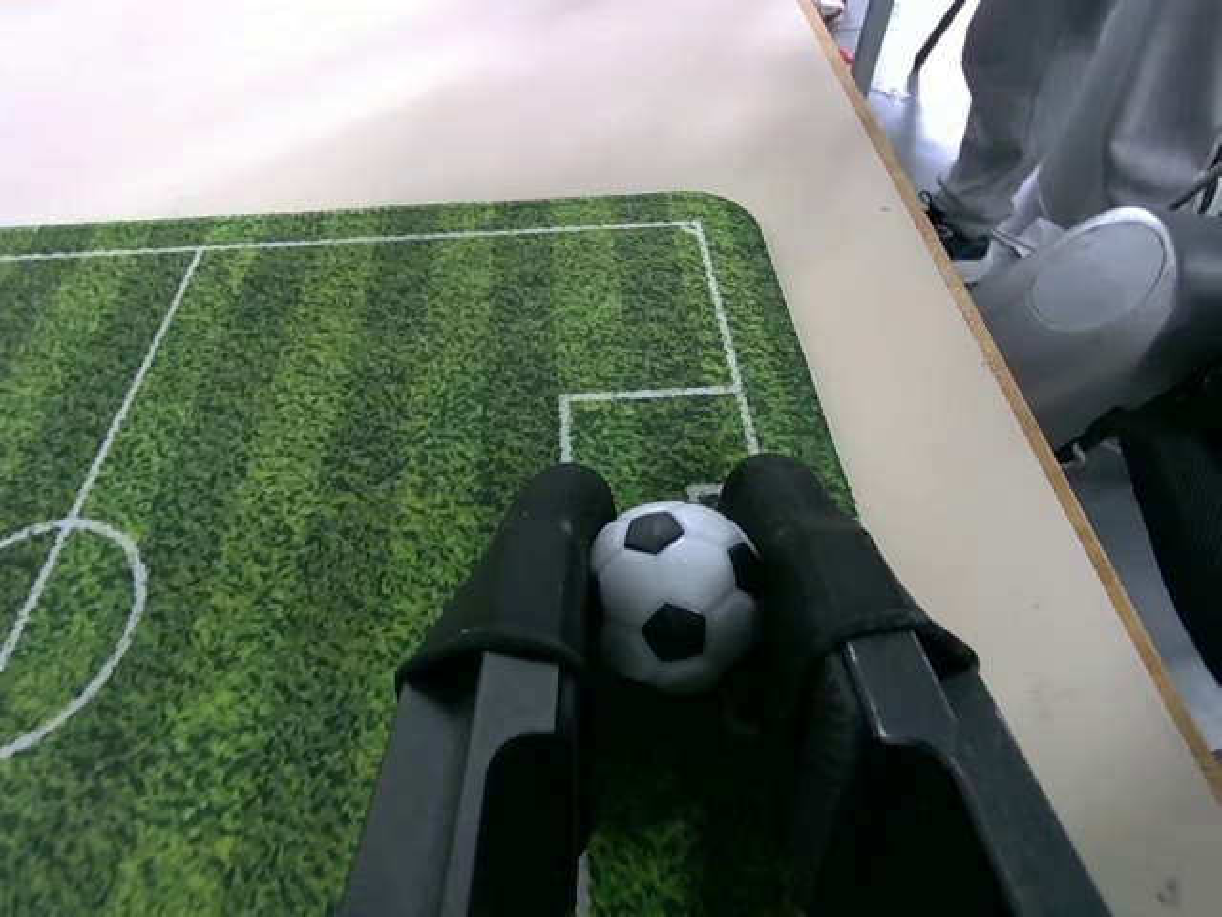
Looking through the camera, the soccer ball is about 8 centimetres away.
